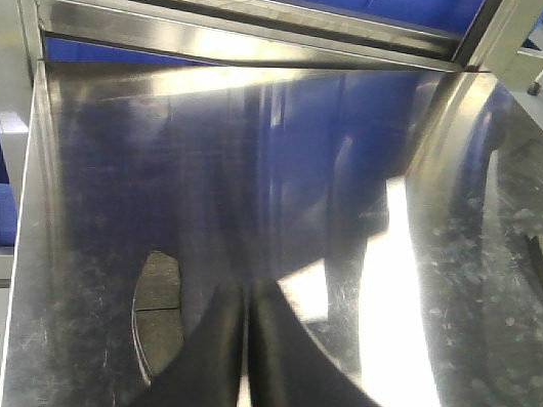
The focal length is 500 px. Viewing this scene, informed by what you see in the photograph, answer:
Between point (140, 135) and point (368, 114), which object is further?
point (368, 114)

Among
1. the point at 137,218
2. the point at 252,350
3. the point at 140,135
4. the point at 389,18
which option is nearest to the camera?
the point at 252,350

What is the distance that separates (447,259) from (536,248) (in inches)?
3.71

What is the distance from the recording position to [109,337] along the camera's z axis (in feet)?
1.165

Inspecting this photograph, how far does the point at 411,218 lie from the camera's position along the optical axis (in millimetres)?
505

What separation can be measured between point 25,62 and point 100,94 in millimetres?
101

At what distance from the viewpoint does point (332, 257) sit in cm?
44.8

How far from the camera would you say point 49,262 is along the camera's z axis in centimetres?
38.5

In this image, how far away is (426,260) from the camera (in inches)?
18.51

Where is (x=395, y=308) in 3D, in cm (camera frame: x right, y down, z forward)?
(10.2, 8.6, 42.6)

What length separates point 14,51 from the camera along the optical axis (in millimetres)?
539

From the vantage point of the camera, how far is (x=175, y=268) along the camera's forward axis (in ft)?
1.292

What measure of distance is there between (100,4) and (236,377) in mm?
550

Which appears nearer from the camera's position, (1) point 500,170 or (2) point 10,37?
(2) point 10,37

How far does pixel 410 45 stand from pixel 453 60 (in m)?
0.070

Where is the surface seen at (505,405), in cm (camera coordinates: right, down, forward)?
(17.2, 14.8, 38.9)

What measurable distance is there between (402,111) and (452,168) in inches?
4.08

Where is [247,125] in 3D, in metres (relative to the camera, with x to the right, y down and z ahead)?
(-0.026, -0.085, 0.551)

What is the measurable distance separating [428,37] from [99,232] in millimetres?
552

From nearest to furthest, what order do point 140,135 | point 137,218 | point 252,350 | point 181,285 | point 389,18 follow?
point 252,350 → point 181,285 → point 137,218 → point 140,135 → point 389,18

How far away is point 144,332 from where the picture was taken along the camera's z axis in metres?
0.355

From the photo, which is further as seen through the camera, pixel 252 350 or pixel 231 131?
pixel 231 131

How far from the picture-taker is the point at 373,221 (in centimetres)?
49.0
